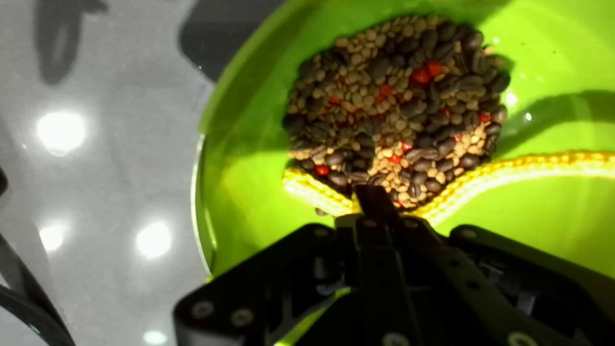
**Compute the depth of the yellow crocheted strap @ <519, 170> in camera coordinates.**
about 18.1 cm

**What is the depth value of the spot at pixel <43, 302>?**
about 26.0 cm

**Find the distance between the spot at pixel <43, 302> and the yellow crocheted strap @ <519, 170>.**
about 32.9 cm

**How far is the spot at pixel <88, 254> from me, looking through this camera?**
about 24.3 cm

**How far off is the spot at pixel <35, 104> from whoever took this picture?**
about 18.6 cm

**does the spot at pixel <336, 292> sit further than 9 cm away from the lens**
yep

